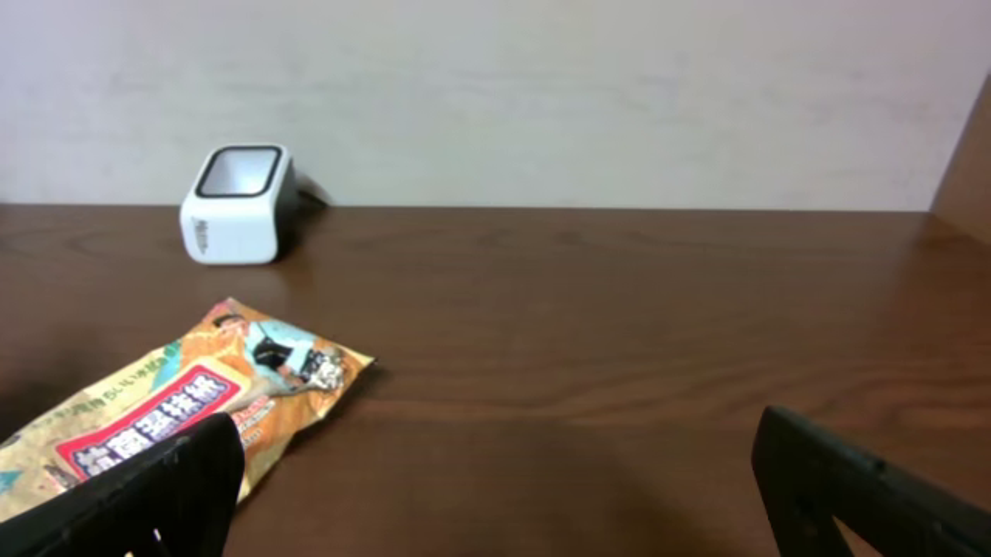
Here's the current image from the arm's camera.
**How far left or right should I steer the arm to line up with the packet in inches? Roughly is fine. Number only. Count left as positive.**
6

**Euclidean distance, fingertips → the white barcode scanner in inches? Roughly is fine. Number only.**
17

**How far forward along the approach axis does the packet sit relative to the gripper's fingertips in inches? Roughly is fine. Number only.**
7

